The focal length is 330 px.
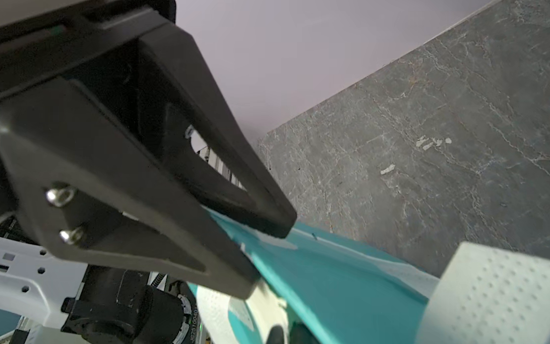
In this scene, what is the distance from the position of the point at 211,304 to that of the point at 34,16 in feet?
0.332

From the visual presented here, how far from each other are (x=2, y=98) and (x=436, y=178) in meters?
0.345

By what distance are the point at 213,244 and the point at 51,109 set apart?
5.3 cm

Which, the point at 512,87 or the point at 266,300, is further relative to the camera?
the point at 512,87

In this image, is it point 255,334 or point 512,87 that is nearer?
point 255,334

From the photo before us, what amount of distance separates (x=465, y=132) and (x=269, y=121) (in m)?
0.316

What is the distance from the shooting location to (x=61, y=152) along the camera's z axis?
0.273ft

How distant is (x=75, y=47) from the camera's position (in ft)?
0.318

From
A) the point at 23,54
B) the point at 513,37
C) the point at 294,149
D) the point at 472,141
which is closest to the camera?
the point at 23,54

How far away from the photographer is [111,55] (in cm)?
10.2

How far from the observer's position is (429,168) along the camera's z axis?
1.143 feet

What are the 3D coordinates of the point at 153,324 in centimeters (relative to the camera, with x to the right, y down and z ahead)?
(-14.6, 17.1, 41.3)

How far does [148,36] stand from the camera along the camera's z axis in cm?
10.9

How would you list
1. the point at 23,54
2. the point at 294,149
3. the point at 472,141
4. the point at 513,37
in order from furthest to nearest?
the point at 294,149 > the point at 513,37 > the point at 472,141 > the point at 23,54

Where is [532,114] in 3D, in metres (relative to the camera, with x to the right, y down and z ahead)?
(0.245, -0.051, 0.308)

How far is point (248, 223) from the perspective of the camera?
0.118 metres

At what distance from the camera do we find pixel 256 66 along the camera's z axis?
1.654 ft

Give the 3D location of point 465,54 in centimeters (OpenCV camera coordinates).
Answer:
(23.0, -13.2, 39.1)

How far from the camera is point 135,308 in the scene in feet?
1.293

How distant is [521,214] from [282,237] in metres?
0.259

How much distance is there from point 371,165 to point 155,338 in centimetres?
32.7

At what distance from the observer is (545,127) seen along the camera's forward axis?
295 millimetres
